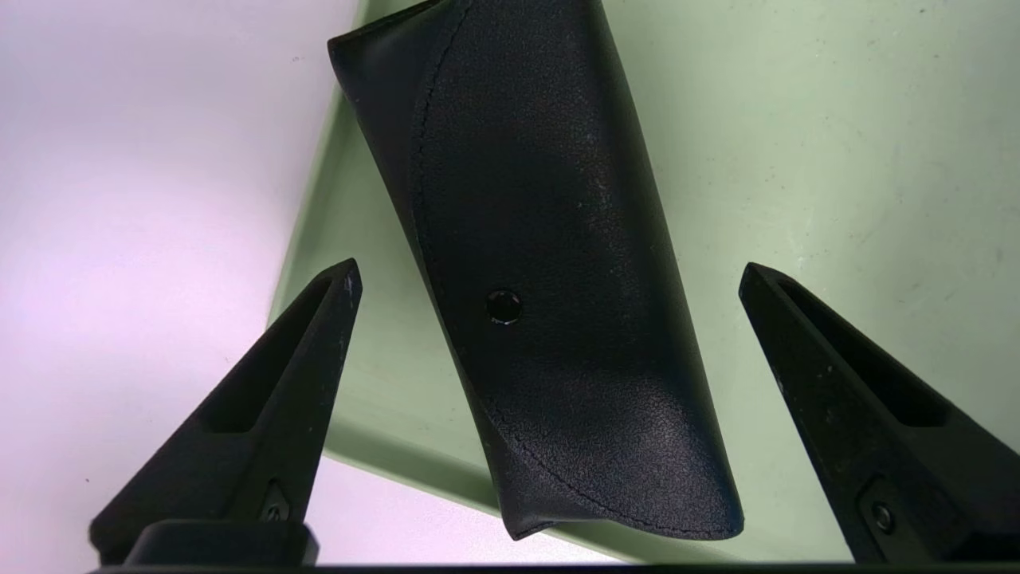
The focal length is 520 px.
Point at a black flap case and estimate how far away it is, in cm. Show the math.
Pixel: (542, 270)
Edge pixels: (437, 315), (669, 240)
Span in pixels = sqrt((669 - 437)^2 + (315 - 240)^2) = 244 px
True span: about 6.4 cm
Distance from the camera = focal length * true span / span in pixels = 520 * 6.4 / 244 = 13.6 cm
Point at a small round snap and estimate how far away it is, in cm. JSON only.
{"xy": [503, 306], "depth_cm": 13.3}
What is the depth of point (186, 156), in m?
0.17
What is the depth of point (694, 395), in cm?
13.9
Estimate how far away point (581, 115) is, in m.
0.12
